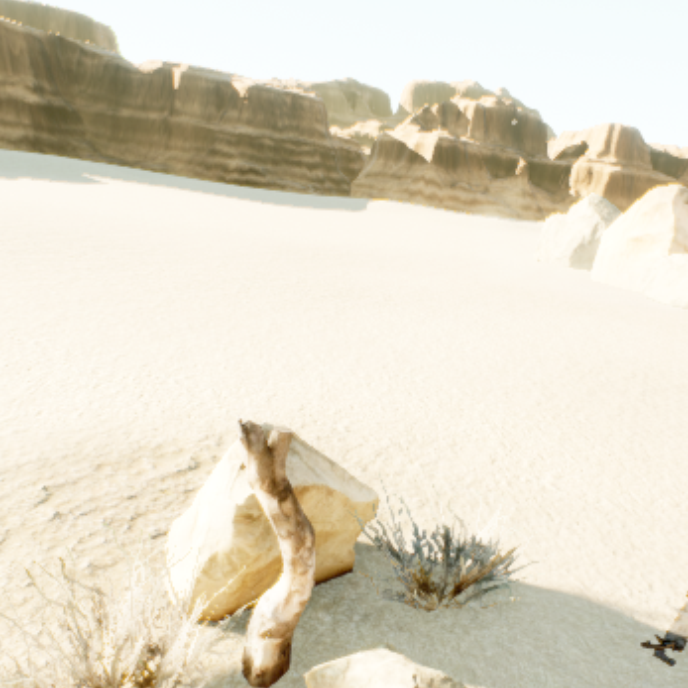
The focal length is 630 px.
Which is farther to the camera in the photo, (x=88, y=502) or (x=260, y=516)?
(x=88, y=502)

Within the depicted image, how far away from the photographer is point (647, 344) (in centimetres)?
2094

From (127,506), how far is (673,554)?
7065mm

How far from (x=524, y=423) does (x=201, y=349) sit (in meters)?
7.47

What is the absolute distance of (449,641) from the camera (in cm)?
578

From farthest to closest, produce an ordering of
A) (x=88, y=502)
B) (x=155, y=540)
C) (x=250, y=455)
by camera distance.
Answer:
(x=88, y=502) → (x=155, y=540) → (x=250, y=455)

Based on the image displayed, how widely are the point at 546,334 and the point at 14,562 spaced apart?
17.6m

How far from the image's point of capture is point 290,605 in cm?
502

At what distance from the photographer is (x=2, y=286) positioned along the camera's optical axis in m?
19.3

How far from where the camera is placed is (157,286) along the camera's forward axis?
71.0ft

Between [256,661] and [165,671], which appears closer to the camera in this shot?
[165,671]

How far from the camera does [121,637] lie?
5.26 meters

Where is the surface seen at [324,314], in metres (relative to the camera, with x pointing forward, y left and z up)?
(20.19, 0.52, 0.77)

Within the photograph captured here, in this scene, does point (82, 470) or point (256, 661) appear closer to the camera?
point (256, 661)

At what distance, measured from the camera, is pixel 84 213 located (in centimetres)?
4053

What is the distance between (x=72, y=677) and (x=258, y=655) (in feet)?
4.62

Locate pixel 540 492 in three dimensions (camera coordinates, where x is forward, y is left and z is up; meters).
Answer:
(9.18, -3.00, -2.28)

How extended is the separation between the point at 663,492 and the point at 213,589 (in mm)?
7404

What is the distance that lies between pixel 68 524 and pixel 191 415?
149 inches

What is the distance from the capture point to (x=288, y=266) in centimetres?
2902

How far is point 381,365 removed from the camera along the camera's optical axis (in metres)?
15.2

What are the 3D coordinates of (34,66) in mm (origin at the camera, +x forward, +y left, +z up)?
(85292, 35519, 31225)

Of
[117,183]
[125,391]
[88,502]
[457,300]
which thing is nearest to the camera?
[88,502]
